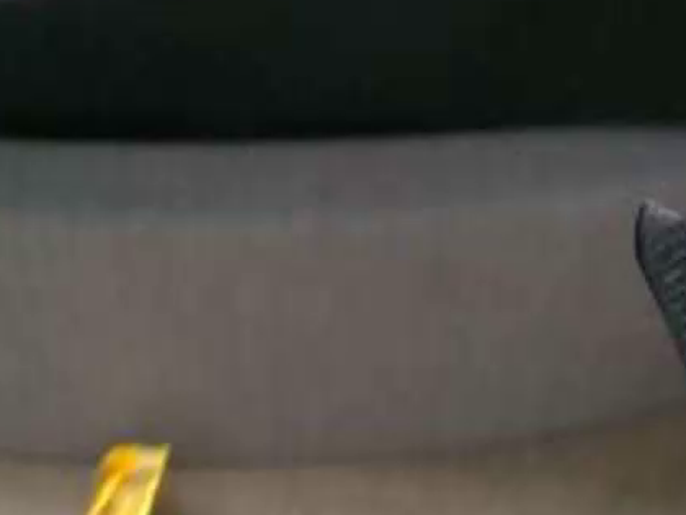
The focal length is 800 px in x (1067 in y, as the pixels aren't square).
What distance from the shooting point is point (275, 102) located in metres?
0.416

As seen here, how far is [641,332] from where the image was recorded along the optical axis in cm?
54.9

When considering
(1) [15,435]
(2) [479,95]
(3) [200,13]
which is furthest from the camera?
(1) [15,435]

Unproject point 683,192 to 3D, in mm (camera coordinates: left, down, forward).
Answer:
(-192, -29, 490)

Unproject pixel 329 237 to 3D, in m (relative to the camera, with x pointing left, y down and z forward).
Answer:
(0.009, -0.008, 0.451)

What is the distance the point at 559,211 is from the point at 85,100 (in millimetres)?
271

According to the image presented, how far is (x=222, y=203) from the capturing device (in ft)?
1.428

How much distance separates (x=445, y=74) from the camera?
0.425 m

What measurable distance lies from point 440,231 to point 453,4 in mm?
106

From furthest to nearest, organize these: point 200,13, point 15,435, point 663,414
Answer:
1. point 663,414
2. point 15,435
3. point 200,13

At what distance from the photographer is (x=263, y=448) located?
52.6 cm

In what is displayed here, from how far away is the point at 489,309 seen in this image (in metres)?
0.504

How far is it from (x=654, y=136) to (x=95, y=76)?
31.3 centimetres

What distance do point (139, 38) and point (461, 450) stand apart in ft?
1.035

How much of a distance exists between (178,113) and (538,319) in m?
0.247

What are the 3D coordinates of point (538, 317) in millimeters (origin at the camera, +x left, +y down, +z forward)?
(-118, 28, 519)

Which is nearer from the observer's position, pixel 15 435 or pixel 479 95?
pixel 479 95

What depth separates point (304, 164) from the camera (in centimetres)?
44.4

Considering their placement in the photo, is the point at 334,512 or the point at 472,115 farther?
the point at 334,512

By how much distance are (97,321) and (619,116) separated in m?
0.310

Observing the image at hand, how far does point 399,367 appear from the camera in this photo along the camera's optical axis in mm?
510

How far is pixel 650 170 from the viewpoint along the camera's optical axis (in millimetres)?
483
